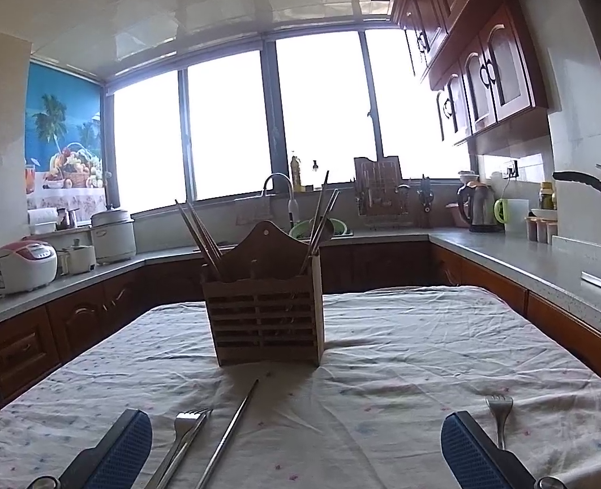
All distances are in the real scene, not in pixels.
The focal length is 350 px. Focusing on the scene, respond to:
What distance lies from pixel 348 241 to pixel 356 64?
1434 millimetres

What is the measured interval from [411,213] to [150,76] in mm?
2168

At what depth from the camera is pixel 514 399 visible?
277 millimetres

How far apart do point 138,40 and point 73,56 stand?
48.2 cm

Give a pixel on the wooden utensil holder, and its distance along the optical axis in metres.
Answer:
[266,318], 0.431 metres

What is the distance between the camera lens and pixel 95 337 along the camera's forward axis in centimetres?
126.4

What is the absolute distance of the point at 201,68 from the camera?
235.8 cm

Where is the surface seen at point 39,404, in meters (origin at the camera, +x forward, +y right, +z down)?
(0.335, -0.356, 0.195)

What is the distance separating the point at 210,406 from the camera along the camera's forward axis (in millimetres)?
335

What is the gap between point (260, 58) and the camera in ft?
7.475

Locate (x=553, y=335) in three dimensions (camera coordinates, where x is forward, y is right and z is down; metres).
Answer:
(0.483, 0.449, 0.137)

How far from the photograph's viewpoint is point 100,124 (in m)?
2.340

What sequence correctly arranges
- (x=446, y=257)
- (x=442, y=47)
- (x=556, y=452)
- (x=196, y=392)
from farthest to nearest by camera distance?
(x=442, y=47), (x=446, y=257), (x=196, y=392), (x=556, y=452)

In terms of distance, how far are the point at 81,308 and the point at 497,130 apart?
1.932 meters

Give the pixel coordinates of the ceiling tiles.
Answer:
(230, 7)

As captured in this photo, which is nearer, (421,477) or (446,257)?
(421,477)

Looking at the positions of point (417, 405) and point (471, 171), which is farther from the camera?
point (471, 171)

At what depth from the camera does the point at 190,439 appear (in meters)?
0.271

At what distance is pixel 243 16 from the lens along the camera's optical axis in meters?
1.961
